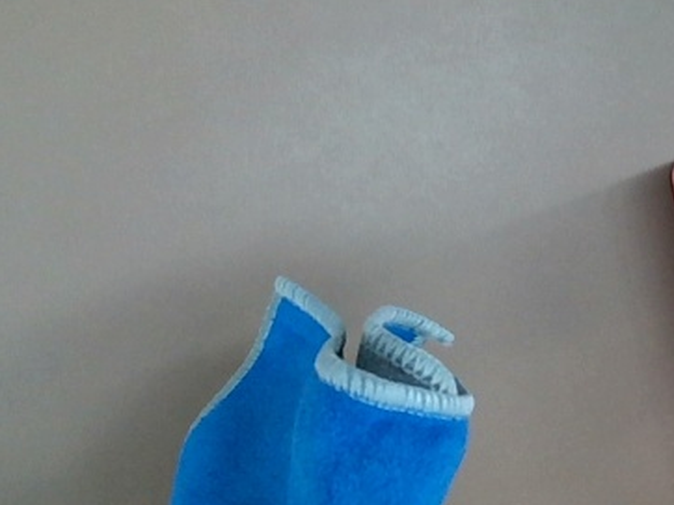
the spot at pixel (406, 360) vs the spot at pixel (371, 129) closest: spot at pixel (406, 360)
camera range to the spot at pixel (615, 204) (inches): 18.1
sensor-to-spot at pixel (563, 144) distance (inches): 18.0
